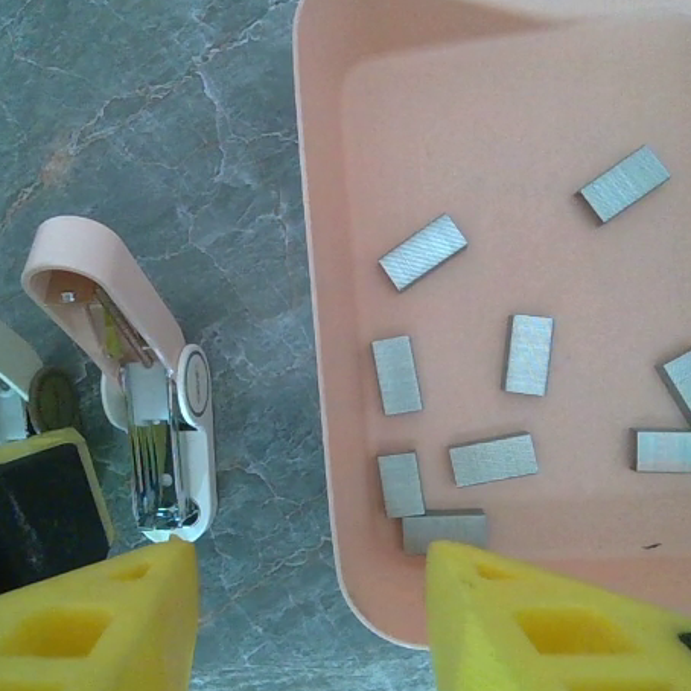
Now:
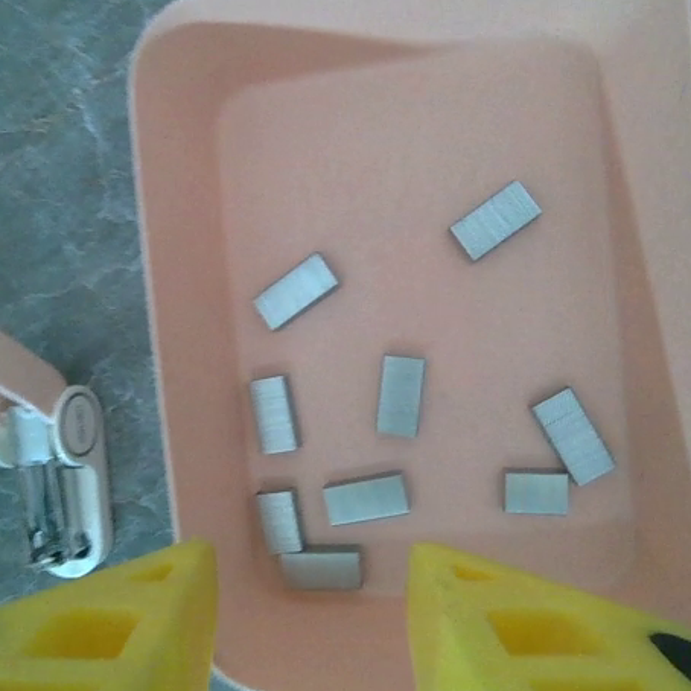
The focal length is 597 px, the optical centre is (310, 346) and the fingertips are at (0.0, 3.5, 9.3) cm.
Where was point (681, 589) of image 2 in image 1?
out of view
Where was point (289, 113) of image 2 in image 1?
[416, 81]
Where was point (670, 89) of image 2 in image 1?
out of view
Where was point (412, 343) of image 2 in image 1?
[540, 303]
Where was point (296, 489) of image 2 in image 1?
[418, 450]
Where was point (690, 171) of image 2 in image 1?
out of view
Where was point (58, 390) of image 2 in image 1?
[180, 346]
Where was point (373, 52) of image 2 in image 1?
[502, 24]
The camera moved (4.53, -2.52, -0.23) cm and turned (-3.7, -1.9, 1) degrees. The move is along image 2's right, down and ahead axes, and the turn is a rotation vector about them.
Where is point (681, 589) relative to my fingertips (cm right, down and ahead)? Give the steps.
Match in image 1: out of view, so can't triangulate
Depth ~ 15.4 cm
Right of the camera ~ 9.7 cm
Down from the camera ~ 6.4 cm
From the fingertips = (right, down, depth) - fingertips = (9.7, 6.4, 15.4) - (0.0, 3.5, 9.3) = (9.7, 2.9, 6.1) cm
Between the fingers? no
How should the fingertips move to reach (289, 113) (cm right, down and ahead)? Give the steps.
Match in image 1: (416, 81)
Lens distortion: small
Corrected for the turn = (416, 81) rotated by (3.7, 1.9, -1) degrees = (435, 29)
Disparity in x = 435 - 289 = 146 px
Pixels from centre = 435 - 310 = 125 px
Depth = (focal length * move right - pixels from centre * move ahead) / disparity = (597 * 4.53 - 125 * (-0.23)) / 146 = (2704.41 - (-28.75)) / 146 = 2733.16 / 146 = 18.7 cm
Right of the camera = (x - centre x) * depth / focal length = (289 - 310) * 18.7 / 597 = -0.7 cm
Down from the camera = (y - centre y) * depth / focal length = (113 - 346) * 18.7 / 597 = -7.3 cm
From the fingertips = (right, down, depth) - fingertips = (-0.7, -7.3, 18.7) - (0.0, 3.5, 9.3) = (-0.7, -10.8, 9.4) cm
Between the fingers? no
